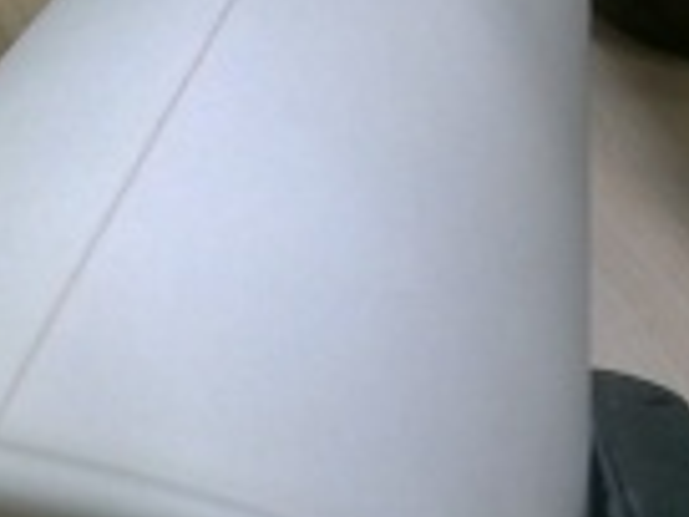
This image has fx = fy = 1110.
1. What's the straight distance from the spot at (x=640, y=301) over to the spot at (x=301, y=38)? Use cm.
Around 11.4 cm.
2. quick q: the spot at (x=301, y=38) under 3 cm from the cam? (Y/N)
N
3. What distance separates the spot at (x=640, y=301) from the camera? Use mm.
The spot at (x=640, y=301) sits about 178 mm away.
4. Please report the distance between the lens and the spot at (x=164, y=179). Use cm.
Close to 6.7 cm.
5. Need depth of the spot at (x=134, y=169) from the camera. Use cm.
About 6.8 cm.
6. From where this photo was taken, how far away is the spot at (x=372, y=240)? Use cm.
It's 6.9 cm away.
